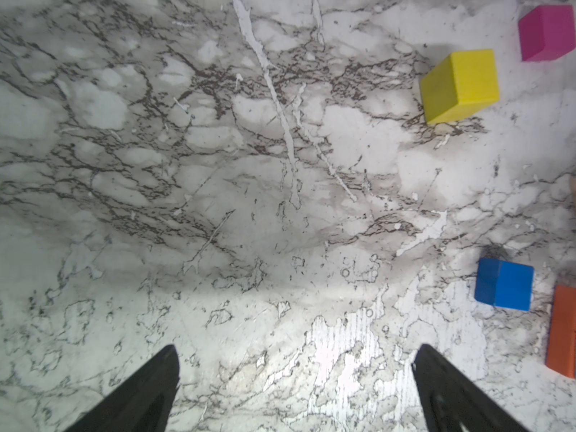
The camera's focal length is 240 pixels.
Give me the depth of the surface at (131,339).
[a] 3.0 centimeters
[b] 31.0 centimeters
[c] 14.2 centimeters
[d] 6.5 centimeters
Answer:
c
Tell me the distance from the viewpoint to the magenta cube located at (547,32).
[a] 17.0 centimeters
[b] 12.1 centimeters
[c] 8.6 centimeters
Answer:
a
Quick one: depth of the surface at (341,46)?
[a] 6.6 centimeters
[b] 16.5 centimeters
[c] 10.4 centimeters
[d] 26.1 centimeters
Answer:
b
Depth of the surface at (567,193) from the viewer?
[a] 39.4 centimeters
[b] 18.6 centimeters
Answer:
b
depth check: the surface at (234,324) vs the surface at (508,342), which is farther
[a] the surface at (234,324)
[b] the surface at (508,342)
Answer:
b
I want to know how far the surface at (567,193) is from the surface at (131,339).
[a] 8.2 centimeters
[b] 32.7 centimeters
[c] 16.4 centimeters
[d] 65.2 centimeters
Answer:
b
Can you tell how far the surface at (498,316) is from the camera?
[a] 10.6 centimeters
[b] 17.4 centimeters
Answer:
b
